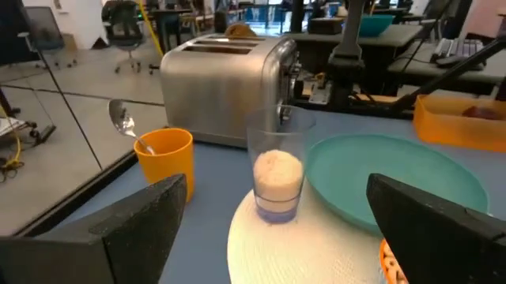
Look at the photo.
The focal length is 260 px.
if the hand moves 18 centimeters straight ahead, does it still fall short of the orange cup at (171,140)
(A) No (B) Yes
(B) Yes
Which direction, left or right, aligns the end effector with the spoon?
(A) left (B) right
(A) left
Along the gripper's forward direction, how far do the fingertips have left to the spoon?
(A) 24.2 centimeters (B) 11.6 centimeters
(A) 24.2 centimeters
State the lateral offset of the orange cup with respect to the gripper tips.
(A) 14.3 centimeters to the left (B) 14.3 centimeters to the right
(A) 14.3 centimeters to the left
